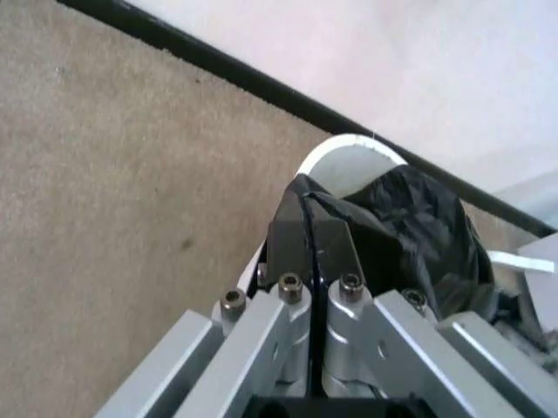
Compare point <125, 181> with point <535, 113>: which one is closer to the camera?
Answer:
point <125, 181>
Find the distance between point <367, 313> and point <268, 317>.
Answer:
1.1 inches
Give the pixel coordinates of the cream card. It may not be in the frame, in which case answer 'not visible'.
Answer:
not visible
Hey, which is nearer the camera, the garbage bag @ <418, 236> or point <131, 343>? It may not be in the frame, in which case answer 'not visible'.
Answer:
the garbage bag @ <418, 236>
